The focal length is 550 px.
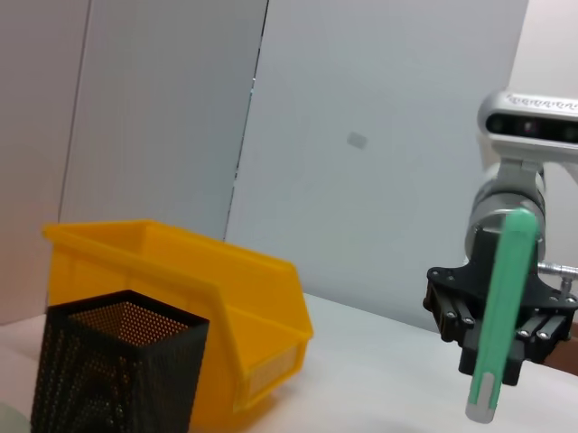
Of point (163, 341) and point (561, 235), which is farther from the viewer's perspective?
point (561, 235)

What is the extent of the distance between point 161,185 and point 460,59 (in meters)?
0.49

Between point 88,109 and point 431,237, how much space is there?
0.55 m

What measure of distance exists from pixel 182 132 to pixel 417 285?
44.5 centimetres

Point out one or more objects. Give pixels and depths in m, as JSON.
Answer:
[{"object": "pen holder", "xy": [118, 370], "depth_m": 0.308}]

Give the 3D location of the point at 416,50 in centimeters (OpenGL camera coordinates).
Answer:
(21.0, 26.5, -86.9)

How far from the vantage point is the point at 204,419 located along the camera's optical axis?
0.44 m

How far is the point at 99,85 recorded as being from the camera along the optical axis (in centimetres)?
61.0

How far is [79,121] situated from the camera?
59.4 centimetres

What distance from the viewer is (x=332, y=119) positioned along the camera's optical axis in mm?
916

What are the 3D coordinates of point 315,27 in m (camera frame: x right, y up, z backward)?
(0.055, 0.317, -0.913)

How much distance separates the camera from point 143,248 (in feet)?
1.98

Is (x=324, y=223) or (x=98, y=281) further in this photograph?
(x=324, y=223)

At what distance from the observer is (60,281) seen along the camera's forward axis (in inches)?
19.33

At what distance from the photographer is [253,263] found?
551 millimetres

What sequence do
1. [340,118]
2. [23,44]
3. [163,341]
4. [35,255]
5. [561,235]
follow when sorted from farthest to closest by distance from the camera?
[561,235] → [340,118] → [35,255] → [23,44] → [163,341]

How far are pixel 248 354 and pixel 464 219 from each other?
0.47 metres

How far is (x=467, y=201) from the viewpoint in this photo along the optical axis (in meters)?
0.86
